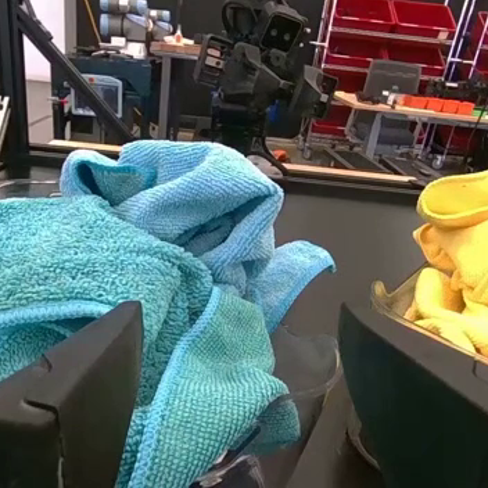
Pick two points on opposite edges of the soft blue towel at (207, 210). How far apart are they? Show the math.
Physical size: about 12.8 cm
Opposite edges: (121, 153), (311, 279)
Apparent size = sqrt((311 - 121)^2 + (279 - 153)^2) = 228 px
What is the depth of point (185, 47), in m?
2.725
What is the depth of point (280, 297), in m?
0.251
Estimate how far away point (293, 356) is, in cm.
22.6
